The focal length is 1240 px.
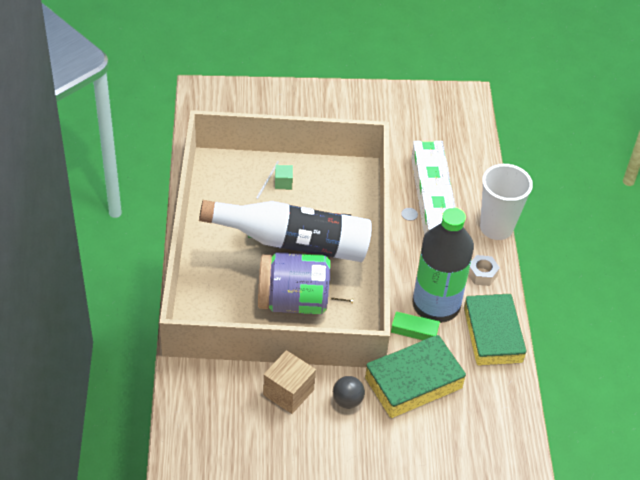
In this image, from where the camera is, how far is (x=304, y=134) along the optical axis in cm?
189.1

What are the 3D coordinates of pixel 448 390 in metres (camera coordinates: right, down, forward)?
(0.170, 0.199, 1.640)

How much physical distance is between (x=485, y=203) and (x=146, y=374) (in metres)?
1.034

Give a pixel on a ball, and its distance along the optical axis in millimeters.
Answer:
(348, 392), 1598 millimeters

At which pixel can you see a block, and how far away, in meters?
(283,177), 1.852 meters

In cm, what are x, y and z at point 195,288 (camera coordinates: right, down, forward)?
(-17.5, 6.8, 174.1)

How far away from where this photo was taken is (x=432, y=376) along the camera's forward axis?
5.339 ft

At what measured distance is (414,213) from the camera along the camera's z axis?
1855 millimetres

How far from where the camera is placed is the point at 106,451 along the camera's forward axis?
2.440 meters

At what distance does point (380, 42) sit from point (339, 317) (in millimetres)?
1687

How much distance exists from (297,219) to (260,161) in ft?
0.849

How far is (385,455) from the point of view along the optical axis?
1.585 m

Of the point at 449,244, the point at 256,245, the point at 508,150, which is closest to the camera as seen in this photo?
the point at 449,244

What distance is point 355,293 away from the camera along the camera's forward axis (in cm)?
174.9

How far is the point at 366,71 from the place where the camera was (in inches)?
126.11

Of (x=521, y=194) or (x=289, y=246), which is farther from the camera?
(x=521, y=194)

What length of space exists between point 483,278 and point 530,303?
3.290ft

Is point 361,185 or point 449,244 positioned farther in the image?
point 361,185

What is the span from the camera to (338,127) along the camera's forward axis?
6.161 ft
